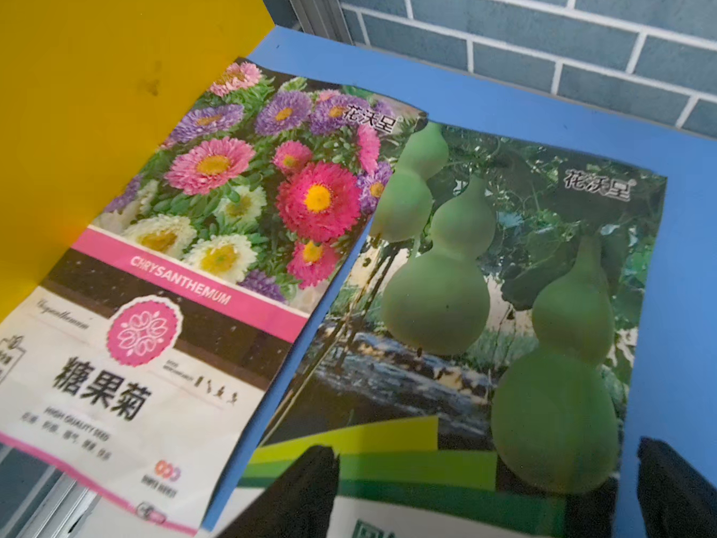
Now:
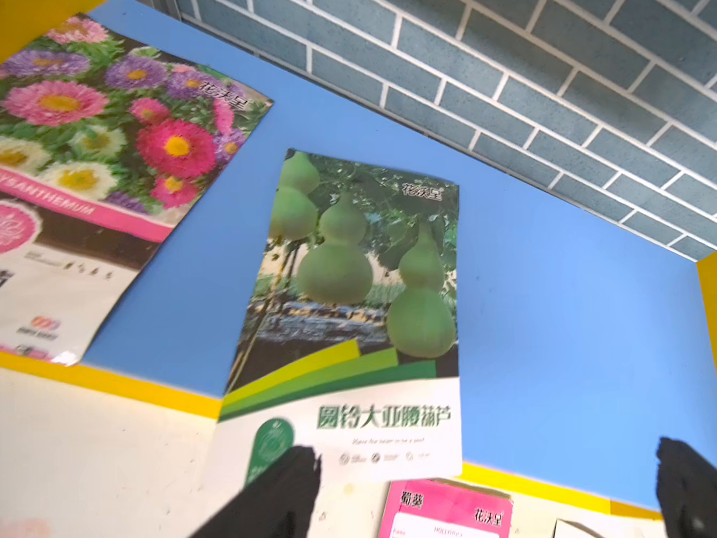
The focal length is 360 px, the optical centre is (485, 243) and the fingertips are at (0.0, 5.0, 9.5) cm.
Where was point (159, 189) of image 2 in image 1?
[297, 261]
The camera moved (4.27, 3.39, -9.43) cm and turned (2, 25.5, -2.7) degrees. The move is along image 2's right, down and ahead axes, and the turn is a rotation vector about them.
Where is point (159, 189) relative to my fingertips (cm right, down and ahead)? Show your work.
In image 1: (297, 261)
Lens distortion: small
Corrected for the turn = (297, 261) rotated by (-2, -25.5, 2.7) degrees = (3, 267)
Shift in x = 3 - 159 = -156 px
Pixels from centre = 3 - 485 = -482 px
Depth = (focal length × move right - pixels from centre × move ahead) / shift = (360 × 4.27 - (-482) × (-9.43)) / (-156) = (1537.2 - 4545.26) / (-156) = -3008.06 / (-156) = 19.3 cm
Right of the camera = (x - centre x) × depth / focal length = (159 - 485) × 19.3 / 360 = -17.5 cm
Down from the camera = (y - centre y) × depth / focal length = (189 - 243) × 19.3 / 360 = -2.9 cm
Offset = (right, down, depth) - fingertips = (-17.5, -2.9, 19.3) - (0.0, 5.0, 9.5) = (-17.5, -7.9, 9.8) cm
If I closed now, would that point be between the fingertips? no
